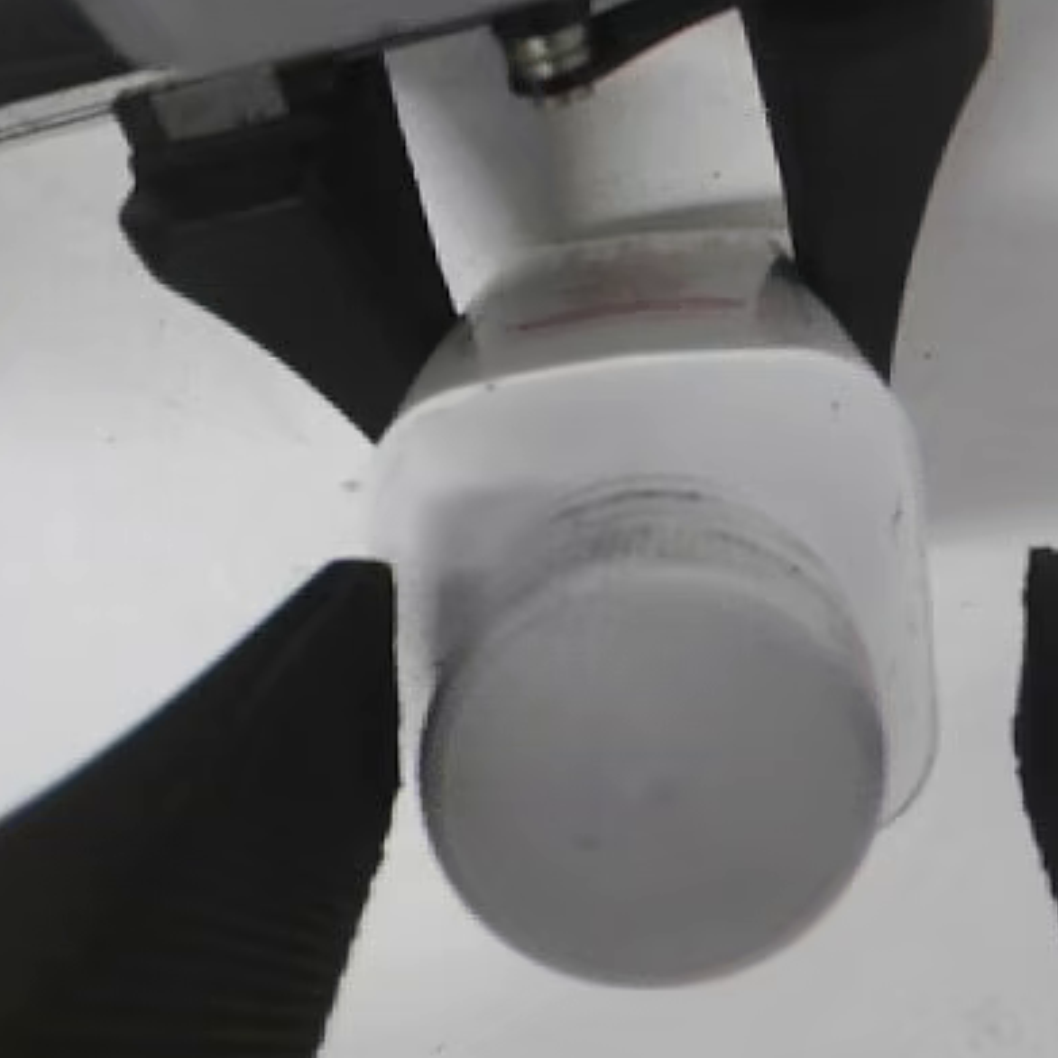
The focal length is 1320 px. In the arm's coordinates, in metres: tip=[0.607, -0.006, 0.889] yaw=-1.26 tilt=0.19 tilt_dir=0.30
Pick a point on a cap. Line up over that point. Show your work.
Cap: at (658, 796)
Going straight down, the gripper lands at: (716, 656)
Gap right in the image ≈ -0.005 m
Gap up in the image ≈ -0.005 m
Image right, in the arm's axes = (cos(yaw), sin(yaw)) = (cos(-1.26), sin(-1.26)) = (0.306, -0.952)
Image up, in the arm's axes = (-sin(yaw), cos(yaw)) = (0.952, 0.306)
Move = gap right · image right + gap up · image up = -0.005 · (0.306, -0.952) + (-0.005) · (0.952, 0.306) = (-0.006, 0.003) m
Goal = tip + move = (0.607, -0.006) + (-0.006, 0.003) = (0.601, -0.003) m
Distance to move = √((-0.006)² + 0.003²) = 0.007 m
Lined up already (within 0.02 m)? 0.007 < 0.02, so yes
